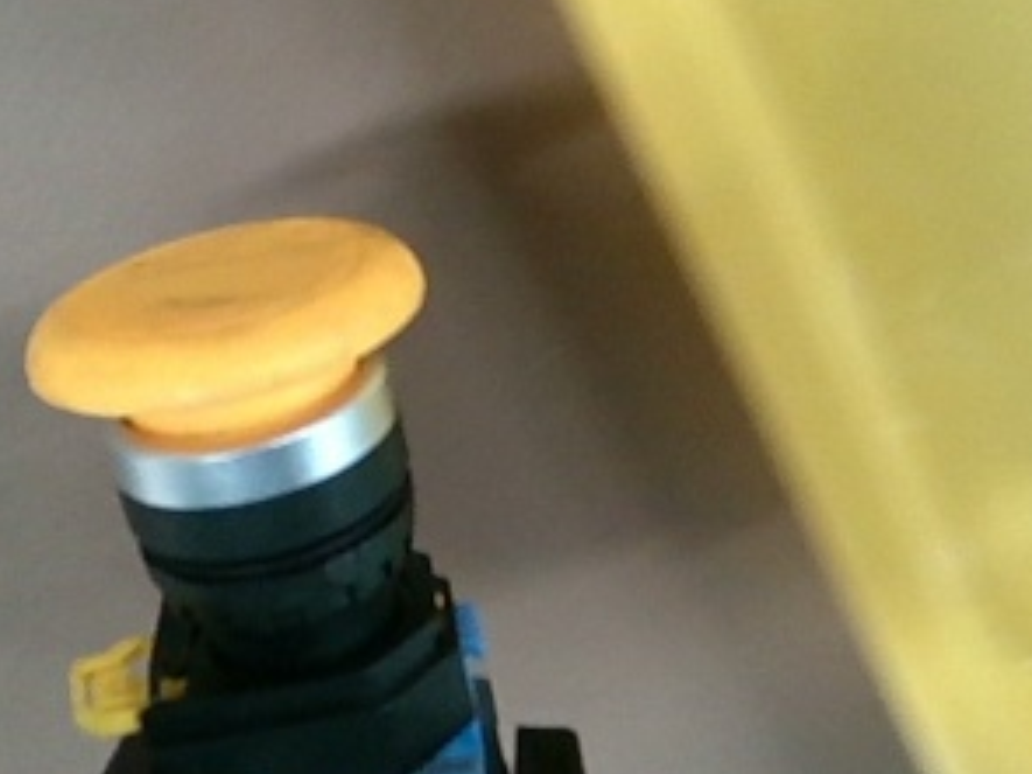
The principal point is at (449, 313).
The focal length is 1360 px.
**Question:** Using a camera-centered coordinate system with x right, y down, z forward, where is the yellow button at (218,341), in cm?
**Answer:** (-2.1, 0.3, 12.3)

